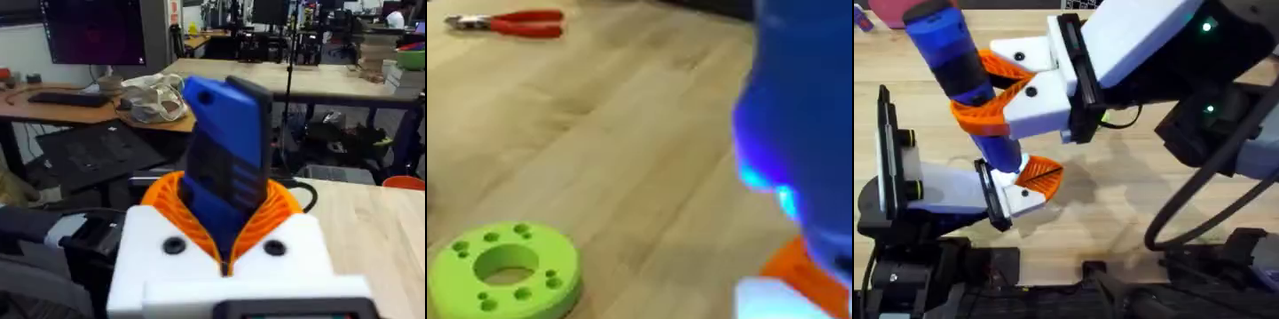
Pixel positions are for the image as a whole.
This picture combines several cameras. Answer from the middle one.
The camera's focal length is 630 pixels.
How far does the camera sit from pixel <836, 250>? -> 0.091m
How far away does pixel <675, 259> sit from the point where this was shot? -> 0.424m
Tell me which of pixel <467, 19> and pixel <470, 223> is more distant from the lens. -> pixel <467, 19>
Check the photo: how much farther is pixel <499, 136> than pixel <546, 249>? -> 0.155m
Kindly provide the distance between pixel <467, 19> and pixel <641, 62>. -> 0.213m
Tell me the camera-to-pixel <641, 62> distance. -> 0.699m
